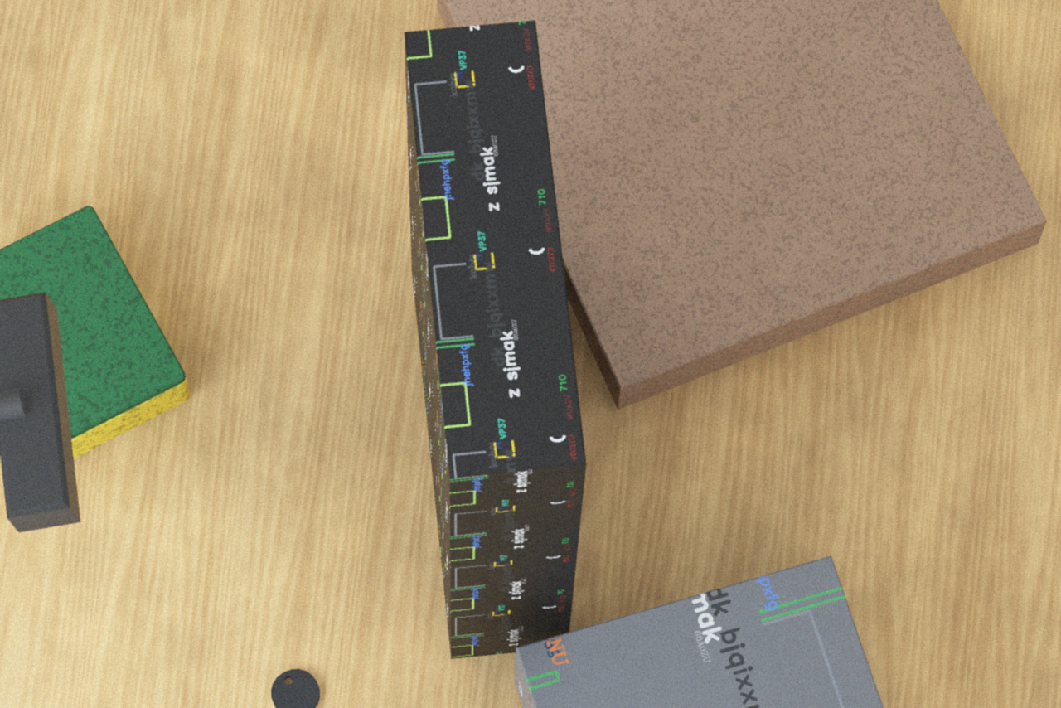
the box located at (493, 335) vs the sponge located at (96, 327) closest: the box
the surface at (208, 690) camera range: 1.88 m
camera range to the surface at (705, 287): 1.92 m
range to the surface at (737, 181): 1.94 m
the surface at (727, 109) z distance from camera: 1.95 m
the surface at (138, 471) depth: 1.92 m
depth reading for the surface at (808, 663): 1.82 m
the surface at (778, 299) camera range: 1.92 m
